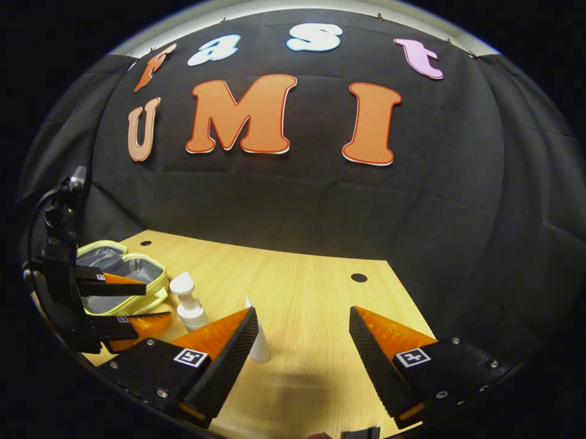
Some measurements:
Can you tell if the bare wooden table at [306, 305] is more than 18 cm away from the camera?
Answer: yes
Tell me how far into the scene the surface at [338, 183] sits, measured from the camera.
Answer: 54.0 cm
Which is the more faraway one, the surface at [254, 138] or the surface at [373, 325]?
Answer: the surface at [254, 138]
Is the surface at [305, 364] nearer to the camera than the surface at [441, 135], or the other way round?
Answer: the surface at [305, 364]
